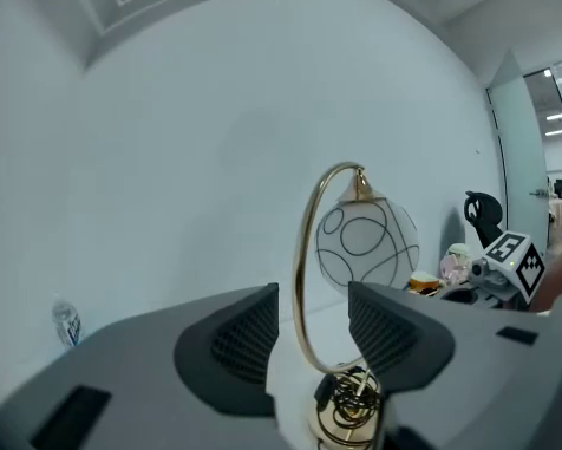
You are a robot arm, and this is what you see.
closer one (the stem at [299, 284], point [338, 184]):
The stem at [299, 284].
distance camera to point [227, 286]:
49.6 centimeters.
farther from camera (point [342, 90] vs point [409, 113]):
Point [409, 113].
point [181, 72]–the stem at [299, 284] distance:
62.1 centimeters.
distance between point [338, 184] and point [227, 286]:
44.9 centimeters.
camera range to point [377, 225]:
16.6 centimeters.
